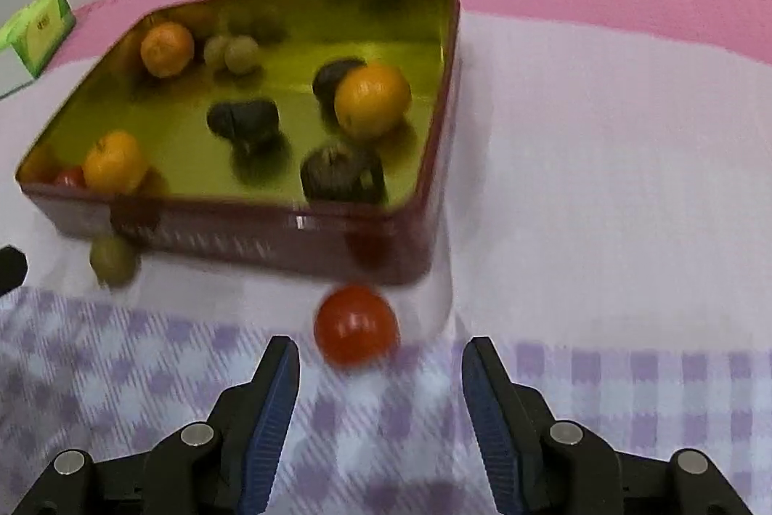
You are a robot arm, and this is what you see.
[request] Which sits further from the lens, the red tomato at 355,325 or the round fruit at 372,99?
[reply] The round fruit.
[request] How far off is the dark wrinkled fruit at 339,171 from whoever took this picture, in m?
[reply] 0.196 m.
[request] the red tomato at 355,325 how wide
I need it in m.
[reply] 0.029 m.
[request] What gripper opening do I need for the round fruit at 372,99, in m?
[reply] 0.041 m.
